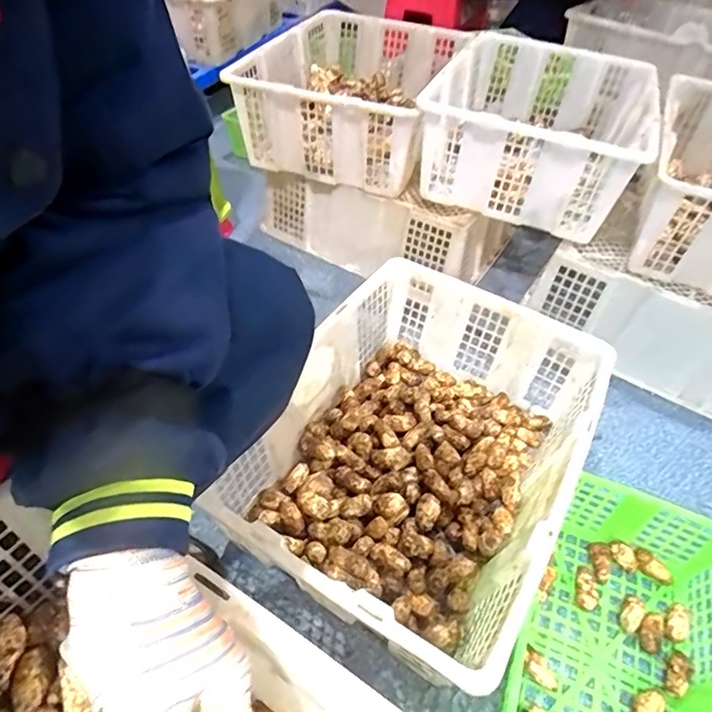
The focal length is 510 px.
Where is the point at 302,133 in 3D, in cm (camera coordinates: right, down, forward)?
(-9.0, -37.4, 85.4)

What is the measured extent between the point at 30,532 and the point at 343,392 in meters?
0.451

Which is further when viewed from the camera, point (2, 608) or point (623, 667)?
point (623, 667)

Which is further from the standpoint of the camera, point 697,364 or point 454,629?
point 697,364

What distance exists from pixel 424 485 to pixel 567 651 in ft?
0.777

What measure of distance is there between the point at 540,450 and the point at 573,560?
0.510ft

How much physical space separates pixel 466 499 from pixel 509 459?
0.084 meters

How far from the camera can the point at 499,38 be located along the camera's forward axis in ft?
3.351

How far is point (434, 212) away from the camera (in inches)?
34.10

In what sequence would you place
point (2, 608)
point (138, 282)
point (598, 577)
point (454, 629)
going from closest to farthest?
point (138, 282) < point (2, 608) < point (454, 629) < point (598, 577)

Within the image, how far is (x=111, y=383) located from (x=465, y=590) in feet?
1.640

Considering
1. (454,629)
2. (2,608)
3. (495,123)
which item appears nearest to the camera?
(2,608)

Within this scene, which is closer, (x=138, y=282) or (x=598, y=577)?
(x=138, y=282)

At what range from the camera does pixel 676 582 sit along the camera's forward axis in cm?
61.7

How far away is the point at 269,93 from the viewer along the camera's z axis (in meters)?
0.824

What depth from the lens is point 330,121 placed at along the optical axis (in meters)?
0.820

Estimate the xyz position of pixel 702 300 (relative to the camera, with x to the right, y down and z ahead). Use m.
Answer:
(0.533, -0.085, 0.782)

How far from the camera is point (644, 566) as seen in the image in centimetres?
61.7

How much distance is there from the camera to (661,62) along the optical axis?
93.7 centimetres

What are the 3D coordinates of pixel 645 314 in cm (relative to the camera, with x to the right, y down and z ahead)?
(44.7, -6.3, 78.5)

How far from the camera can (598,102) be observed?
0.989 metres

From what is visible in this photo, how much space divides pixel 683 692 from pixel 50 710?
0.585m

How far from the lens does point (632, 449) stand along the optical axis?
75.1 centimetres
